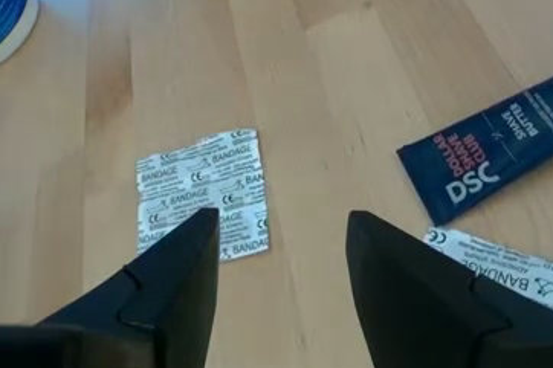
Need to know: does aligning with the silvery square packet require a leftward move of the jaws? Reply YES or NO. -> YES.
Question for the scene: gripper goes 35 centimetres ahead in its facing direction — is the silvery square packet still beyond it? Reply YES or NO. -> NO.
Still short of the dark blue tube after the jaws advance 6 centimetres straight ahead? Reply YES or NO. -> YES.
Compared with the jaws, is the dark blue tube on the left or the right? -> Right.
